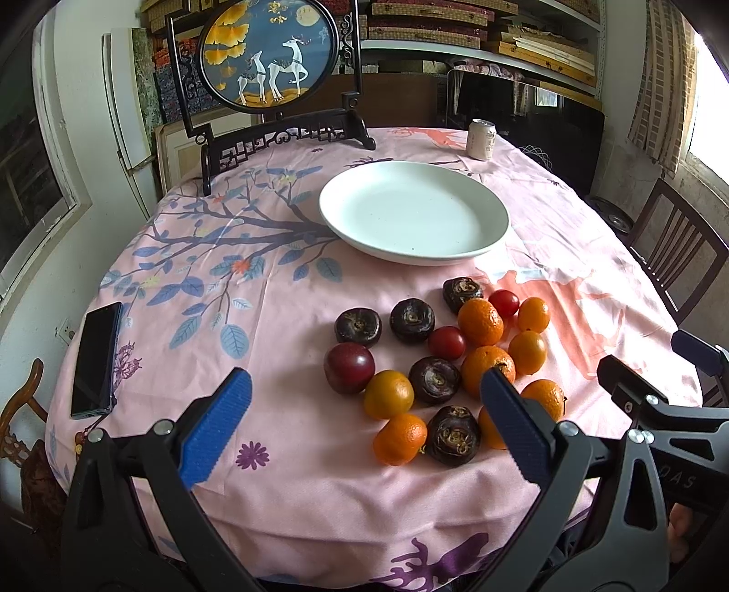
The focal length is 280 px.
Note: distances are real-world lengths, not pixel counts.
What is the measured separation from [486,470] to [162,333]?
33.2 cm

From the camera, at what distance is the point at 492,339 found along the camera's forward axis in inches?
8.43

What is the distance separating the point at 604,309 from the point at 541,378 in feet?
0.500

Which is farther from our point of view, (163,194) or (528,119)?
(528,119)

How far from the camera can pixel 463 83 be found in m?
0.955

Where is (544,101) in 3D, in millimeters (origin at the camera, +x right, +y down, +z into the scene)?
(1767, -1841, 1852)

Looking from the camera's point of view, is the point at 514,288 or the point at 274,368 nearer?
the point at 274,368

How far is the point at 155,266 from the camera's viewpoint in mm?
332

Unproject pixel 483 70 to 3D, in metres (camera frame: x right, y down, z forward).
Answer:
(0.578, -1.066, 0.963)

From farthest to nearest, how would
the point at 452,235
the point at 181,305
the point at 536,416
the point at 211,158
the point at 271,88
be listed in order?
the point at 211,158, the point at 271,88, the point at 452,235, the point at 181,305, the point at 536,416

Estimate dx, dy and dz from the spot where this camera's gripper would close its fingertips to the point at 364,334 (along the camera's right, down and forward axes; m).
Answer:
(0.000, 0.003, 0.100)

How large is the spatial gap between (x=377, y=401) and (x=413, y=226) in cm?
24.4

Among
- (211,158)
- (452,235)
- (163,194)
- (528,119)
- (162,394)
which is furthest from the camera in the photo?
(528,119)

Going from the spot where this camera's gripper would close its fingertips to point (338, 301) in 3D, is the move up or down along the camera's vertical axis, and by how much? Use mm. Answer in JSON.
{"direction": "up", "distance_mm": 22}

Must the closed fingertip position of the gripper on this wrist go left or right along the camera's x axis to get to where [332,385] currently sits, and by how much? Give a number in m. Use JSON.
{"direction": "left", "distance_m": 0.024}

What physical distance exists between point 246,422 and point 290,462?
1.98 inches

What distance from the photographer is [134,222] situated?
1092 mm

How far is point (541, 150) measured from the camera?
1.094 m

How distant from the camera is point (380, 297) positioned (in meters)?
0.283

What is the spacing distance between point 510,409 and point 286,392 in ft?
0.590

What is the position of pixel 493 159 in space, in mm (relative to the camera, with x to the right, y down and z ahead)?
(304, -307, 562)

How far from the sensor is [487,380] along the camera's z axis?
0.332ft

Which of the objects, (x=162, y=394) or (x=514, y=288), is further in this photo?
(x=514, y=288)

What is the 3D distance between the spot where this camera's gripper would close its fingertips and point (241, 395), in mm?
59

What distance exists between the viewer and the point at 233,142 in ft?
1.633

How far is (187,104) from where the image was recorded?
38.9cm

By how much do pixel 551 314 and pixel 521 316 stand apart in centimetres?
6.0
